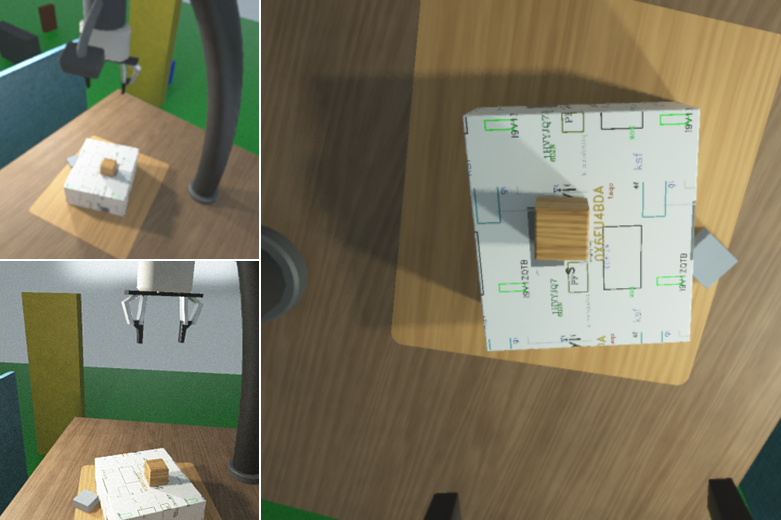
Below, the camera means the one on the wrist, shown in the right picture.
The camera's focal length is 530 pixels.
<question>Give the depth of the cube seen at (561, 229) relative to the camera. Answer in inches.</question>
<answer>14.5 in</answer>
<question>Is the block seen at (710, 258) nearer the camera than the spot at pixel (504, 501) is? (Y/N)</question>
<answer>Y</answer>
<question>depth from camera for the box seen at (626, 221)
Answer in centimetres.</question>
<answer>40.1 cm</answer>
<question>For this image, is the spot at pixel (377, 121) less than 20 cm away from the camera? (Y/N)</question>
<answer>N</answer>
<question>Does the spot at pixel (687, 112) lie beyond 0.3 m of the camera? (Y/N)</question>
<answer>Y</answer>
